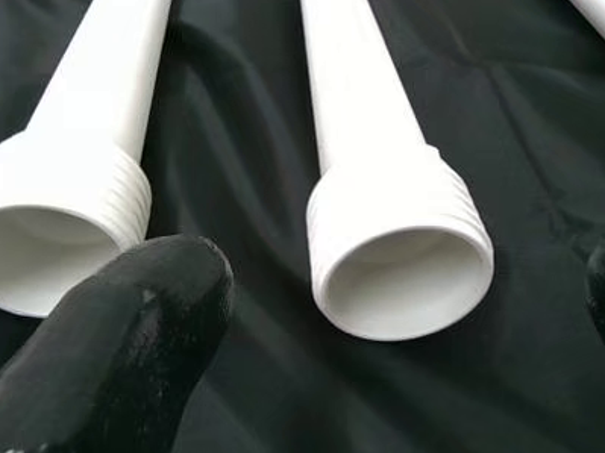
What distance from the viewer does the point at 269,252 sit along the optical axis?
0.20 m

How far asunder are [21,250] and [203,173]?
0.07 metres

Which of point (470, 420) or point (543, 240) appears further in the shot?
point (543, 240)

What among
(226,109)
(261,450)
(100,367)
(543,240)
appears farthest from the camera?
(226,109)

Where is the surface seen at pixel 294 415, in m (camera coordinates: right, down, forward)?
(-0.002, 0.048, 0.156)

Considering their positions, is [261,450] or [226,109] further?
[226,109]

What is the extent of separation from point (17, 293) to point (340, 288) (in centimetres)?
9.0

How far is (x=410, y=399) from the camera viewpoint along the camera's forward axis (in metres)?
0.16

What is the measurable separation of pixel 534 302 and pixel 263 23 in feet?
0.64

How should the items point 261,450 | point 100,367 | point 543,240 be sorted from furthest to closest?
1. point 543,240
2. point 261,450
3. point 100,367

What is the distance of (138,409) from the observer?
0.227 ft

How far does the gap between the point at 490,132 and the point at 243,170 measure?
3.90 inches

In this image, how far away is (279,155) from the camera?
0.23 metres

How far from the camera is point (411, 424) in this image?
0.15 metres

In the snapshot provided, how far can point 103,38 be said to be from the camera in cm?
24.7

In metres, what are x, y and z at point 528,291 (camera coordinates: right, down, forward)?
(0.068, 0.020, 0.180)

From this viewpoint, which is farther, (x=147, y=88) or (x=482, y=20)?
(x=482, y=20)

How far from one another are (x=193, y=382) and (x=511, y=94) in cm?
21.3

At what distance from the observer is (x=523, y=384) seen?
15.7cm

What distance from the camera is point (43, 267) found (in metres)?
0.19

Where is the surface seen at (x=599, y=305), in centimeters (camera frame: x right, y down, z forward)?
(4.5, 1.2, 8.9)

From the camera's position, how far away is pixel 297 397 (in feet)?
0.52

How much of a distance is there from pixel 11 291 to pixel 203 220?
0.06 m
